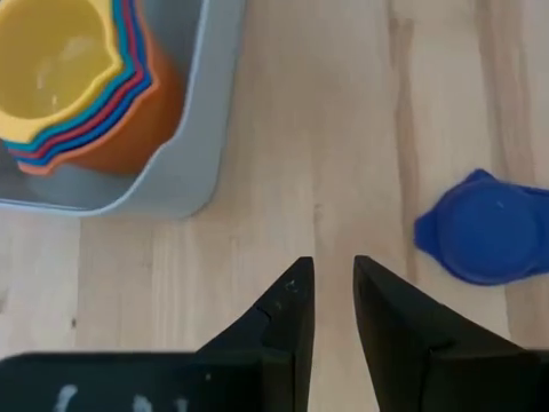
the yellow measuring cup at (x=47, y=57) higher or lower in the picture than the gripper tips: Higher
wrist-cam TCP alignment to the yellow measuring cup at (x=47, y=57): Left 0.13 m, up 0.06 m
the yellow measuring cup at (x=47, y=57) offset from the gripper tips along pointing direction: 0.09 m
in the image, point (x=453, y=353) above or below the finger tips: Below
